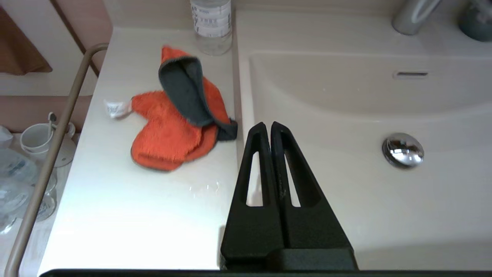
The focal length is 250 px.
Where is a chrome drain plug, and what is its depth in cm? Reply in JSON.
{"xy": [402, 147], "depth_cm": 43.1}
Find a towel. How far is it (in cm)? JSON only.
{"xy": [183, 112], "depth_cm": 31.4}
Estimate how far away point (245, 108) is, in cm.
31.7
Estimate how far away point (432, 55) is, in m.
0.41
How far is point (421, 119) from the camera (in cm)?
47.6
